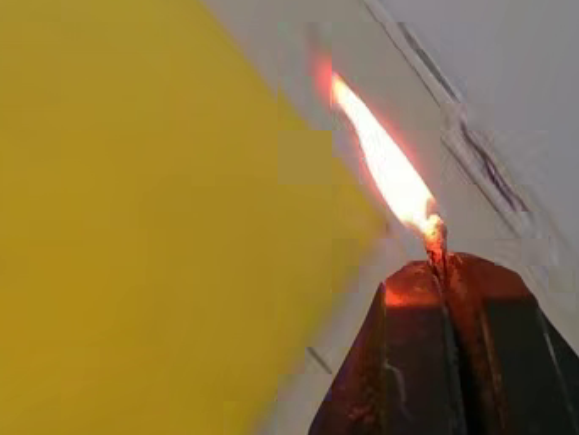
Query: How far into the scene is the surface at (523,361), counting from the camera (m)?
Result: 0.066 m.
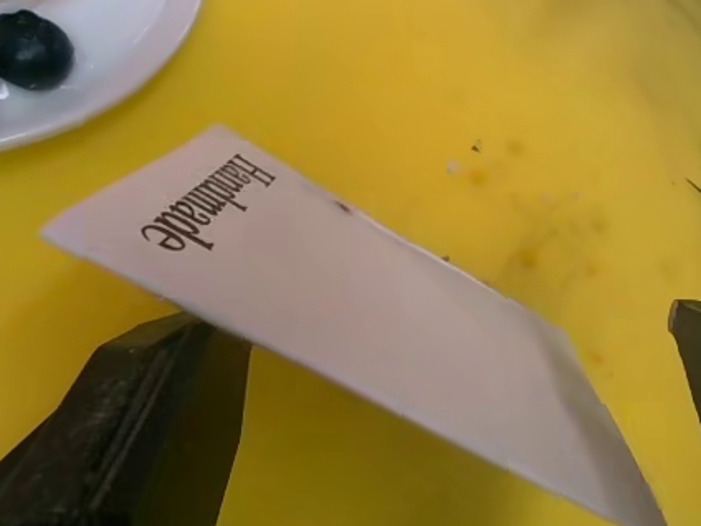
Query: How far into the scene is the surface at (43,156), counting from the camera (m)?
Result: 0.125 m.
